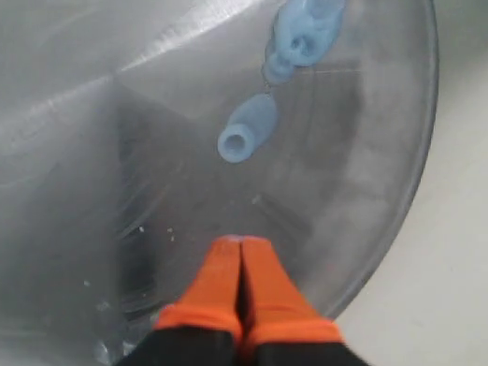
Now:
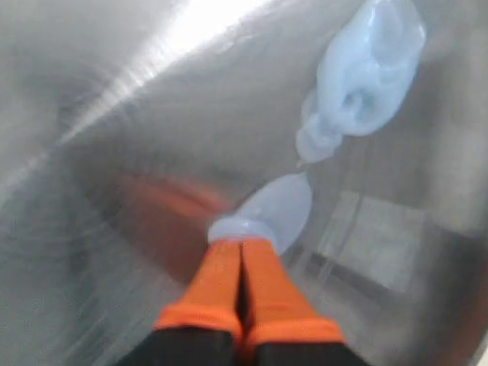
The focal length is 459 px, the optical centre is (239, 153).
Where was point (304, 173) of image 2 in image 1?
[270, 93]
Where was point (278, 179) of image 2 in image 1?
[253, 96]
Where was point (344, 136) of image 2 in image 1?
[294, 66]
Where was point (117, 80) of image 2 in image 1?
[148, 34]
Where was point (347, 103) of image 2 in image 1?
[295, 44]
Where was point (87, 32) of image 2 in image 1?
[130, 5]
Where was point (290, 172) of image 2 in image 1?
[261, 92]
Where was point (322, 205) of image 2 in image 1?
[284, 115]
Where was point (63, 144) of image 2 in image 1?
[117, 73]
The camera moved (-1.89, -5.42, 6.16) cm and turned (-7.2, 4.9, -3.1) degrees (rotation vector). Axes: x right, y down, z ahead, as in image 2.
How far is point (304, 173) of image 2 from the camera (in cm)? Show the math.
Same point in image 1: (270, 93)
Lens distortion: small
Without the rotation = (270, 93) rotated by (7.2, -4.9, 3.1) degrees = (236, 34)
Disparity in y = 34 - 173 = -139 px
Pixels from centre = 34 - 153 = -119 px
Depth = (focal length × move down - pixels from centre × move ahead) / disparity = (459 × (-5.42) - (-119) × 6.16) / (-139) = (-2487.78 - (-733.04)) / (-139) = -1754.74 / (-139) = 12.6 cm
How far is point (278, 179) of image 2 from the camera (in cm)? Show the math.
Same point in image 1: (253, 96)
Lens distortion: small
Without the rotation = (253, 96) rotated by (7.2, -4.9, 3.1) degrees = (218, 36)
Disparity in y = 36 - 179 = -143 px
Pixels from centre = 36 - 153 = -117 px
Depth = (focal length × move down - pixels from centre × move ahead) / disparity = (459 × (-5.42) - (-117) × 6.16) / (-143) = (-2487.78 - (-720.72)) / (-143) = -1767.06 / (-143) = 12.4 cm
